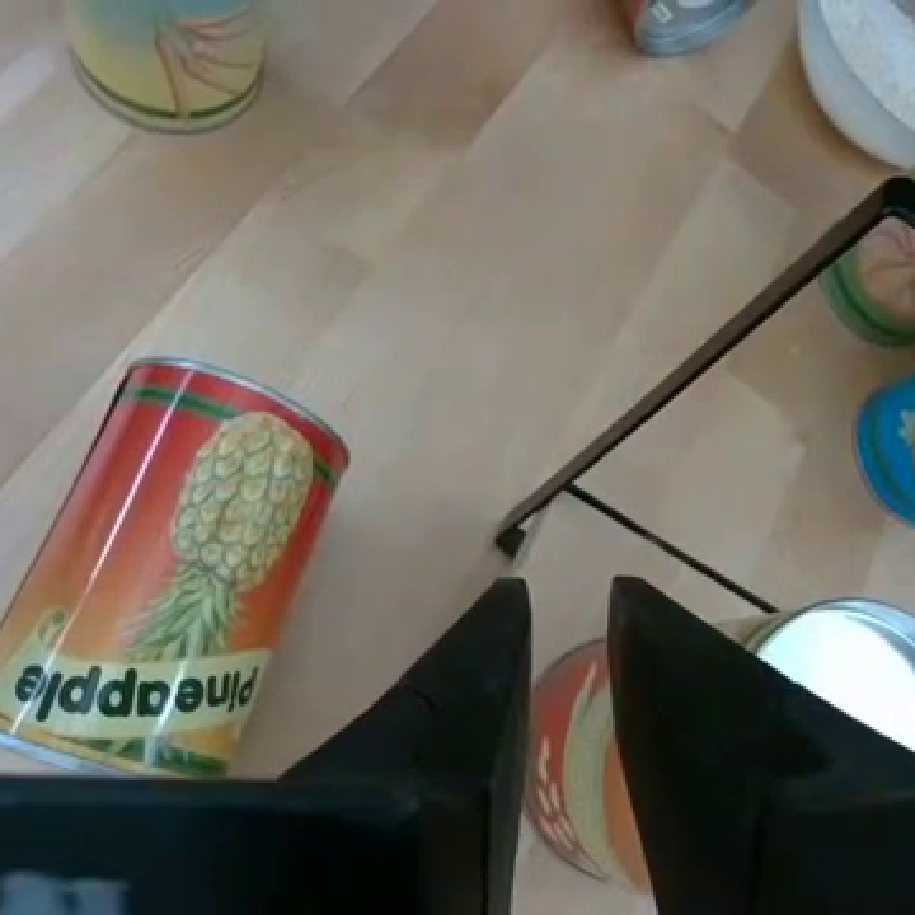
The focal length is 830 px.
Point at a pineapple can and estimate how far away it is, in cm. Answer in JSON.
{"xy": [163, 565], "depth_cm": 19.4}
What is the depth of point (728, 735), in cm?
6.6
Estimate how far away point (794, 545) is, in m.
0.334
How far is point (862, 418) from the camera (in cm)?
36.0
